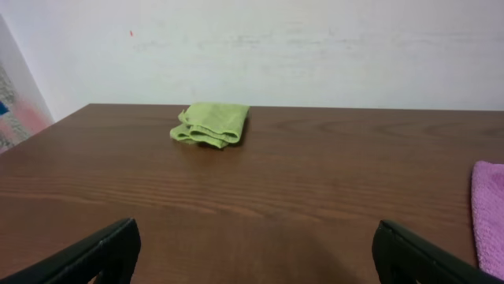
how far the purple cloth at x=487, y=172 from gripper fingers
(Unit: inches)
Around 17.4 in, I'd say.
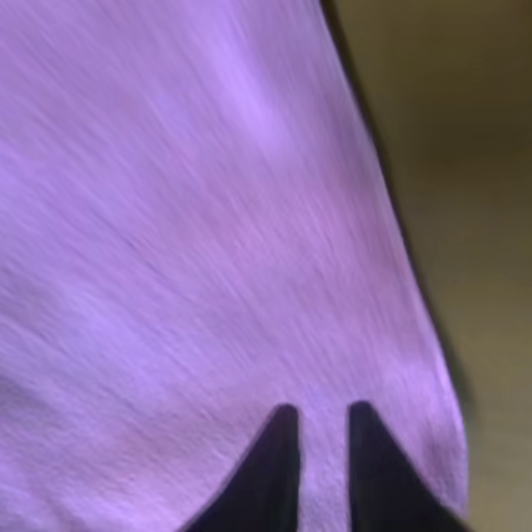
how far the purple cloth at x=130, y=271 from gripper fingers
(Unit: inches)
Around 4.0 in, I'd say.
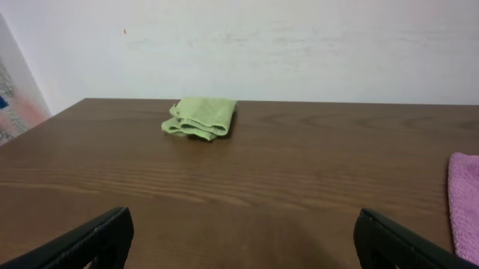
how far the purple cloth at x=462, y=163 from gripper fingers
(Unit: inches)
Around 17.6 in, I'd say.
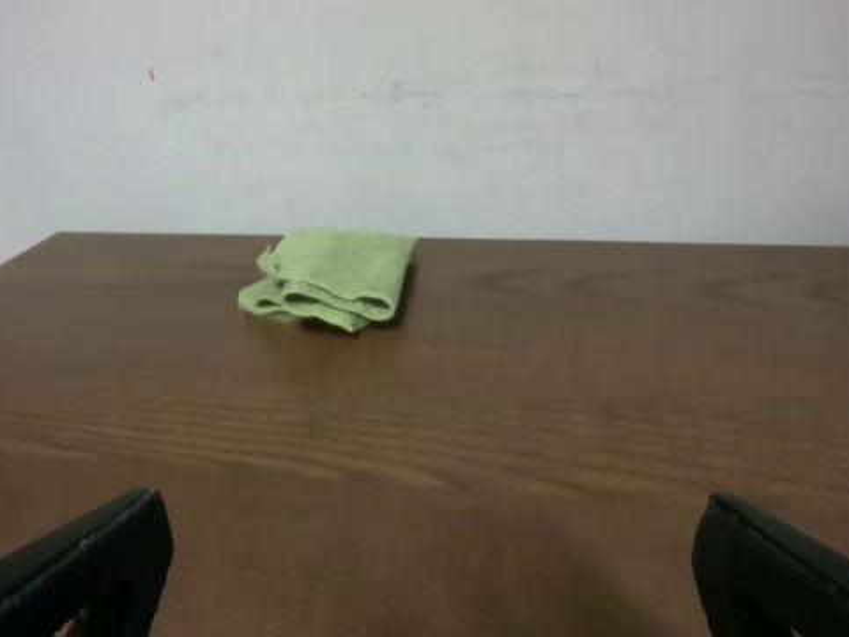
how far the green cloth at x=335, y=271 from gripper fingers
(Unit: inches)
Around 15.8 in, I'd say.
